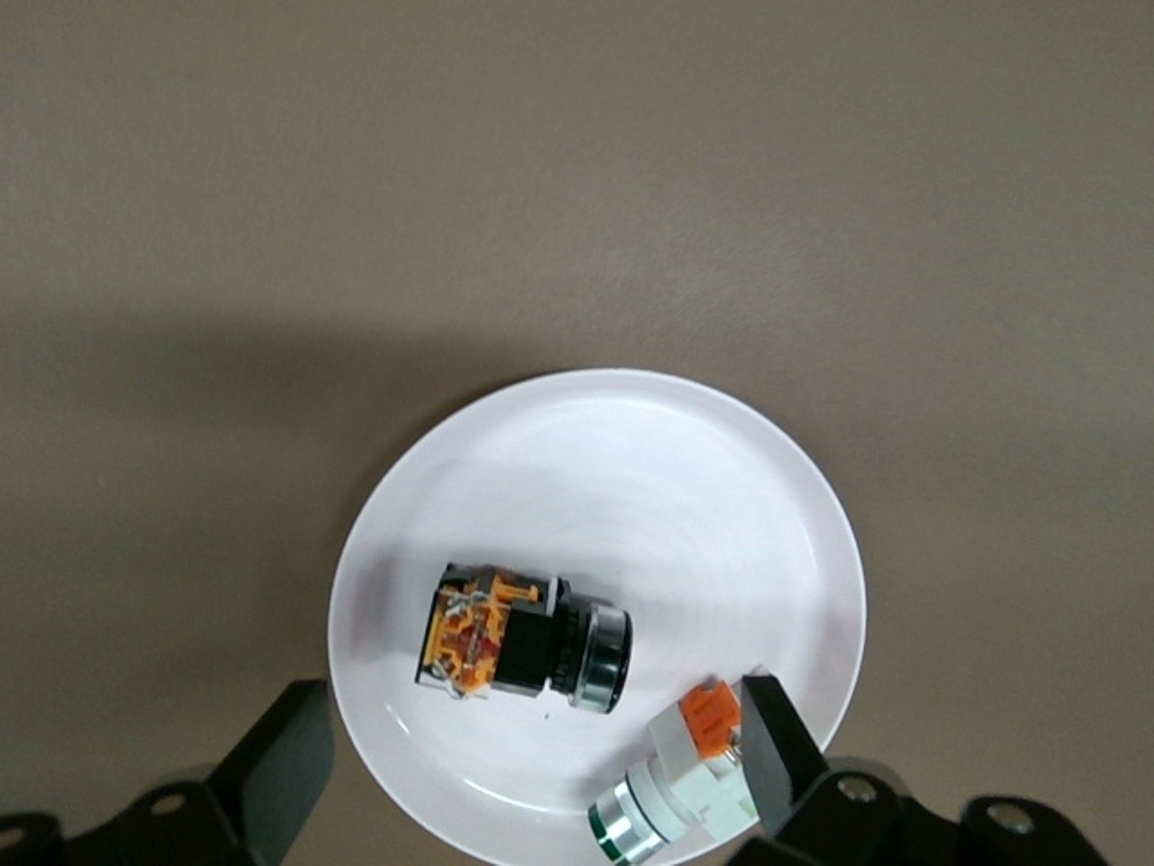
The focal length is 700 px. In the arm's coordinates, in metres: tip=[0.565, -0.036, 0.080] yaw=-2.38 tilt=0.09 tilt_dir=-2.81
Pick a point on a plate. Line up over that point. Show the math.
Plate: pixel (639, 486)
Spot straight below the gripper: (529, 586)
Offset right in the picture ≈ 0.039 m
Offset up in the picture ≈ 0.029 m
Picture right, in the arm's axes = (cos(yaw), sin(yaw)) = (cos(-2.38), sin(-2.38)) = (-0.724, -0.690)
Picture up, in the arm's axes = (-sin(yaw), cos(yaw)) = (0.690, -0.724)
Move = offset right * picture right + offset up * picture up = 0.039 * (-0.724, -0.690) + 0.029 * (0.690, -0.724) = (-0.008, -0.048) m
Goal = tip + move = (0.565, -0.036) + (-0.008, -0.048) = (0.557, -0.084) m
Length of the move = sqrt((-0.008)^2 + (-0.048)^2) = 0.049 m
Already lined up (within 0.02 m)? 0.049 >= 0.02, so no
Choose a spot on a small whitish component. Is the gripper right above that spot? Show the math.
Small whitish component: pixel (691, 783)
Spot straight below the gripper: (529, 586)
Offset right in the picture ≈ 0.051 m
Offset up in the picture ≈ -0.065 m
Picture right, in the arm's axes = (cos(yaw), sin(yaw)) = (cos(-2.38), sin(-2.38)) = (-0.724, -0.690)
Picture up, in the arm's axes = (-sin(yaw), cos(yaw)) = (0.690, -0.724)
Move = offset right * picture right + offset up * picture up = 0.051 * (-0.724, -0.690) + (-0.065) * (0.690, -0.724) = (-0.082, 0.012) m
Goal = tip + move = (0.565, -0.036) + (-0.082, 0.012) = (0.483, -0.024) m
Length of the move = sqrt((-0.082)^2 + 0.012^2) = 0.083 m
Lined up (within 0.02 m)? 0.083 >= 0.02, so no
